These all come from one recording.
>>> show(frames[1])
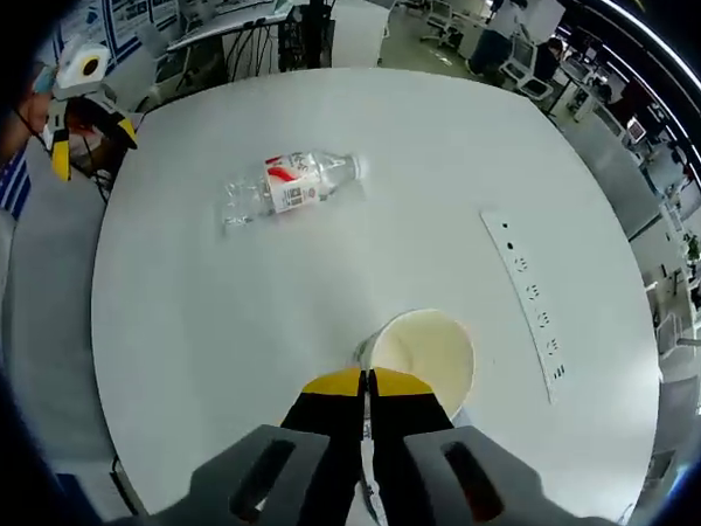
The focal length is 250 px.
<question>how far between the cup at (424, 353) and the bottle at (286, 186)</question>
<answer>approx. 7.6 inches</answer>
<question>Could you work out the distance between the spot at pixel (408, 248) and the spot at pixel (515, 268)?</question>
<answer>approx. 6.2 inches</answer>
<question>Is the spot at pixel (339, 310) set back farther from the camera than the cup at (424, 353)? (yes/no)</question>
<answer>yes</answer>
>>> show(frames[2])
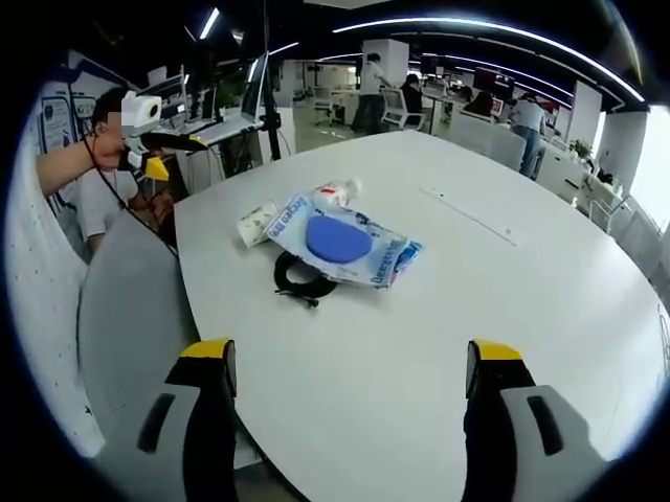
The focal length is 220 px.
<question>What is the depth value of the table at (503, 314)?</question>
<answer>approx. 10.7 inches</answer>
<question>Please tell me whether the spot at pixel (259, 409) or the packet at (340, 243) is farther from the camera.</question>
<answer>the packet at (340, 243)</answer>
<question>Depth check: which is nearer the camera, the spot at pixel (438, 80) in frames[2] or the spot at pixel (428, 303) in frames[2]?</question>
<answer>the spot at pixel (428, 303) in frames[2]</answer>
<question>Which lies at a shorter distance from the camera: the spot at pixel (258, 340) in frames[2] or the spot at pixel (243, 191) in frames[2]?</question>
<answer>the spot at pixel (258, 340) in frames[2]</answer>
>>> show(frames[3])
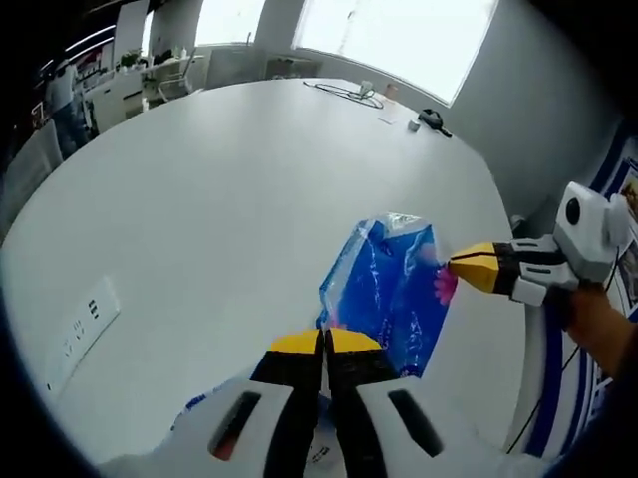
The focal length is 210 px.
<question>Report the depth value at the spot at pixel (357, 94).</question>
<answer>approx. 36.7 inches</answer>
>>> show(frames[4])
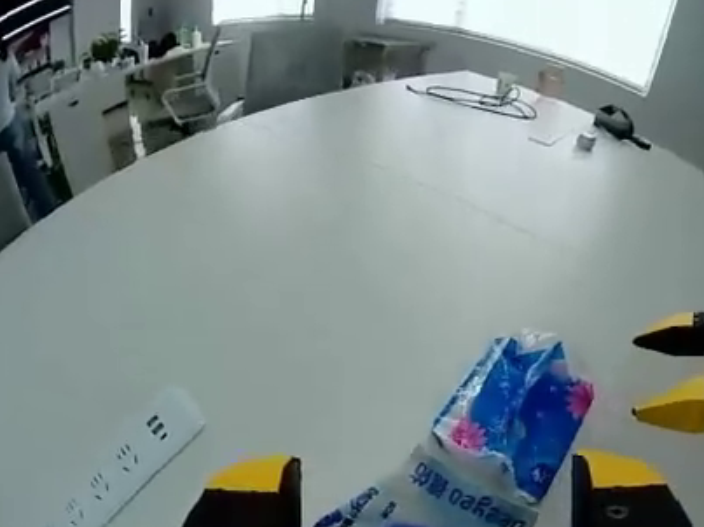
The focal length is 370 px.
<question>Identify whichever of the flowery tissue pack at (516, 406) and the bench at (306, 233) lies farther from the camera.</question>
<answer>the bench</answer>
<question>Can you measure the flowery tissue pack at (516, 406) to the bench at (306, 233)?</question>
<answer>approx. 12.6 inches</answer>
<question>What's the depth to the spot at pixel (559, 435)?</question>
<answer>approx. 9.6 inches</answer>
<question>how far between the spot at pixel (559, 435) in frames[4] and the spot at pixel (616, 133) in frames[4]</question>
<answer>approx. 46.7 inches</answer>
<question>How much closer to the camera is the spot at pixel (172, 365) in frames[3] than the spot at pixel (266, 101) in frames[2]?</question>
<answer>21.1 inches</answer>
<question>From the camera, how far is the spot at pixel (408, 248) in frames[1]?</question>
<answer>approx. 10.6 inches</answer>
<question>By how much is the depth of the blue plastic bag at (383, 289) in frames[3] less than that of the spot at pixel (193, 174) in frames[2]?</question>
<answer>53.1 inches</answer>
